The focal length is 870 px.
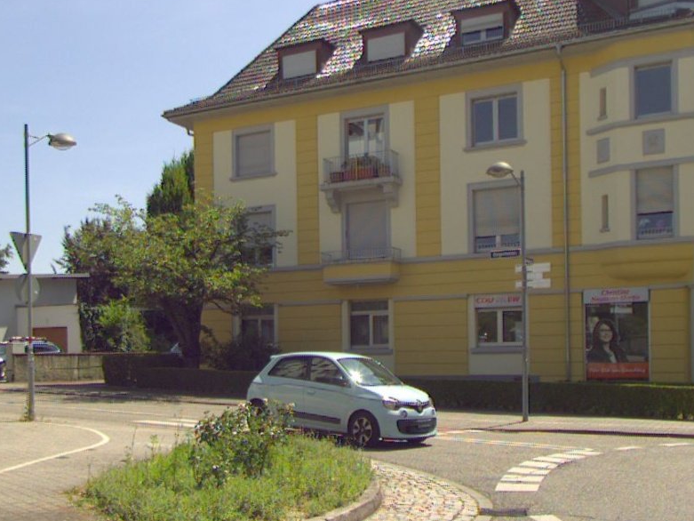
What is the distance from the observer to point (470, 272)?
99.8 feet

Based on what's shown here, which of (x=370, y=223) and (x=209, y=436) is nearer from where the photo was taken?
(x=209, y=436)

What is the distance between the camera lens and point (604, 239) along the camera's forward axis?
28.5m

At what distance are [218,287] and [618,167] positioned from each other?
12.8 meters

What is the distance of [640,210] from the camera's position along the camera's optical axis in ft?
114

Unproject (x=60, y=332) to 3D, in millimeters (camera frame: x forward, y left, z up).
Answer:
(40483, 13718, -3229)

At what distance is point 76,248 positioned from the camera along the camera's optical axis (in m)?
30.5

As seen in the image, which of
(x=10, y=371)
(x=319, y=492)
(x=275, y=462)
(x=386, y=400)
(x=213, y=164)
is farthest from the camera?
(x=213, y=164)

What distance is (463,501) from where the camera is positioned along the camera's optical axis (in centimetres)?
916

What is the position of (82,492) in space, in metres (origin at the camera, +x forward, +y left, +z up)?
(7.53, 2.39, -2.00)

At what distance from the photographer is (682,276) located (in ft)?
90.5

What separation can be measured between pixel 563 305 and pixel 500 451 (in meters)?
16.3

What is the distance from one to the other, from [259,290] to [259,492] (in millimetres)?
26216

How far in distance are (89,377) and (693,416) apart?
21.1 m

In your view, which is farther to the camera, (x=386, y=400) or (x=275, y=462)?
(x=386, y=400)

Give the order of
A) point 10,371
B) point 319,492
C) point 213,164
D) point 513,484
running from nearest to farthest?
1. point 319,492
2. point 513,484
3. point 10,371
4. point 213,164

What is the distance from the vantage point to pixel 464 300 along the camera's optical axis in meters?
30.5

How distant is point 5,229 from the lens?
16.7 m

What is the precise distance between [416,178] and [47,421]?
18.9m

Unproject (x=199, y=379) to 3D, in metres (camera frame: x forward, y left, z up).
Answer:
(27.45, 4.73, -3.61)

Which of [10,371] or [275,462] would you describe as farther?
[10,371]

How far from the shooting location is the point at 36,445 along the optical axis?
11214 mm

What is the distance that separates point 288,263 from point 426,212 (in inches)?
216
